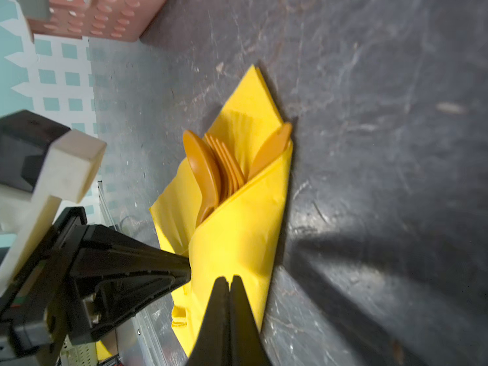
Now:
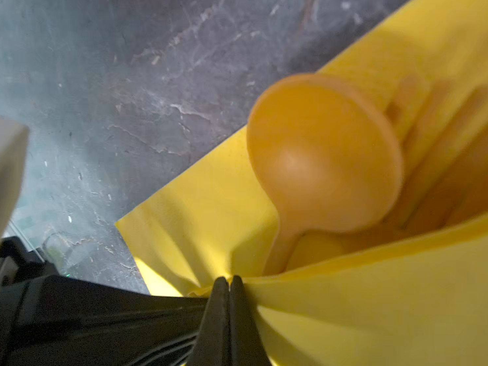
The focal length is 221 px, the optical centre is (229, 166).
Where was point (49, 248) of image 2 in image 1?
[123, 227]
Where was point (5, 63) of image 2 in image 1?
[114, 93]
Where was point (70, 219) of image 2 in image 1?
[135, 205]
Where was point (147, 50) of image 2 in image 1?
[182, 101]
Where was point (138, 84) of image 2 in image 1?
[177, 121]
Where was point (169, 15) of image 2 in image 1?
[192, 84]
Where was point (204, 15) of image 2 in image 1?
[207, 88]
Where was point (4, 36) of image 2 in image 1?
[116, 76]
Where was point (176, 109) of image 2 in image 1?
hidden
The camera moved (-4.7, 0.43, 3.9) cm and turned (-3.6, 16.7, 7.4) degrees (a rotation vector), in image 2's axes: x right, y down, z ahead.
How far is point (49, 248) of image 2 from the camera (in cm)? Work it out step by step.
Match in image 1: (123, 227)
Lens distortion: small
Corrected for the turn = (123, 227) rotated by (3.6, -16.7, -7.4) degrees = (42, 243)
Disparity in x = 42 - 49 = -7 px, too small to triangulate
Estimated depth ≈ 31.8 cm
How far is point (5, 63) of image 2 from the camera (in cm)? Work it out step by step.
Match in image 1: (114, 93)
Lens distortion: small, but non-square pixels can throw off triangulation
Estimated depth ≈ 22.8 cm
